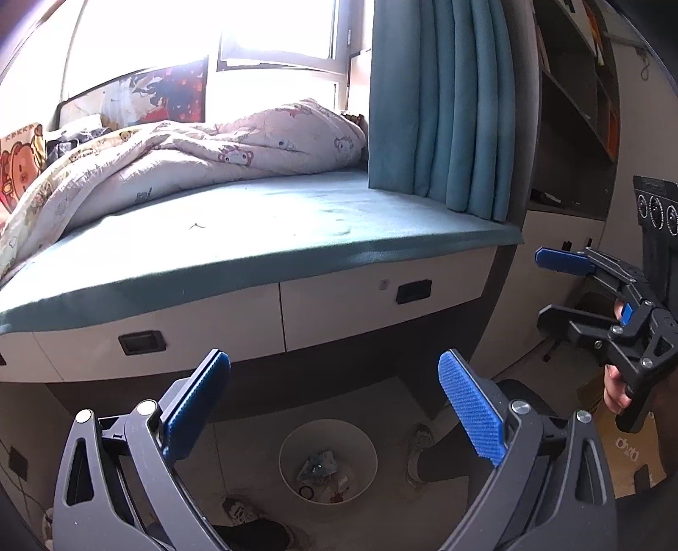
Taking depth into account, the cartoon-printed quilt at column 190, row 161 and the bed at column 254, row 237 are 18.6 in apart.
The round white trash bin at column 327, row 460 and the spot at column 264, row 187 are 32.8 in apart.
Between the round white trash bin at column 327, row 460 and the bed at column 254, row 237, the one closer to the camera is the bed.
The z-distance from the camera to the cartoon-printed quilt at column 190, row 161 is 23.0 in.
